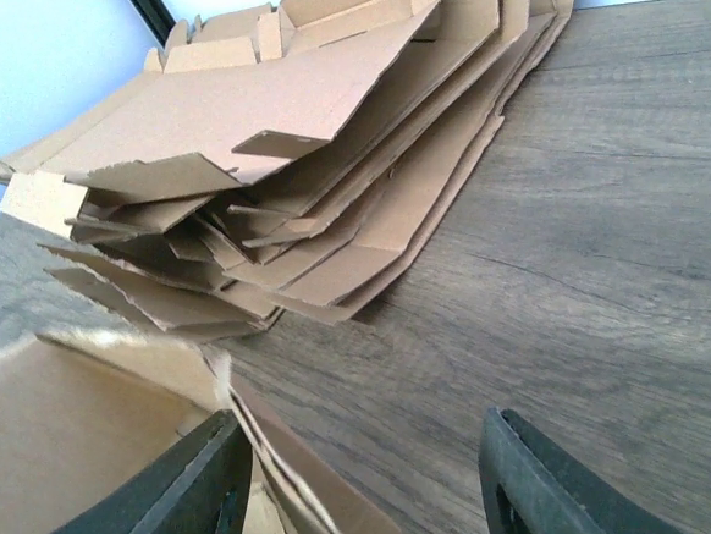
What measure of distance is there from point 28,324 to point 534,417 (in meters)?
0.387

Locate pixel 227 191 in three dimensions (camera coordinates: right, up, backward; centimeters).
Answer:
(-7.7, 4.6, -28.9)

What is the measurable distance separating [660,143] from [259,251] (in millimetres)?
231

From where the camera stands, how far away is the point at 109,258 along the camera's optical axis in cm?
25.5

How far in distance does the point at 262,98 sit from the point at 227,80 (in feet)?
0.298

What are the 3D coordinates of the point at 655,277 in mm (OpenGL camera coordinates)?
(131, -5, -206)

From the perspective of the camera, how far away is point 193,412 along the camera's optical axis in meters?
0.111

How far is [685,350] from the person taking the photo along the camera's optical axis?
0.597ft

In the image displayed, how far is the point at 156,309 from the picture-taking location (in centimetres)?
24.3

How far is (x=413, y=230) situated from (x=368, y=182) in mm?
38

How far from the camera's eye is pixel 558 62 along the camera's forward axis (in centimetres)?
33.7

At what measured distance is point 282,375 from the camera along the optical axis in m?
0.249

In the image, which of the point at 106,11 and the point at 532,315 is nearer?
the point at 532,315

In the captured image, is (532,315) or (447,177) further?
(447,177)

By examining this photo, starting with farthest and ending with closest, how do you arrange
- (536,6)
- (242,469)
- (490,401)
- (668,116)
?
(536,6) → (668,116) → (490,401) → (242,469)

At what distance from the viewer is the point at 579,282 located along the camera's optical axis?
219mm

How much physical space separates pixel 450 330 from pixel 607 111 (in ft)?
0.570

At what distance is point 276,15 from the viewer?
43.4 centimetres

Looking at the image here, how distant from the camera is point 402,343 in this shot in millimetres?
234

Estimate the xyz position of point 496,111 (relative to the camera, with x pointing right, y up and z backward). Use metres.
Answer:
(0.094, 0.103, -0.316)

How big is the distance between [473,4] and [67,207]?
1.003 ft

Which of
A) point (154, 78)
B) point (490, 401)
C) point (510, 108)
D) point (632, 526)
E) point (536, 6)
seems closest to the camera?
point (632, 526)

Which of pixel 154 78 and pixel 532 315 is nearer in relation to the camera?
pixel 532 315
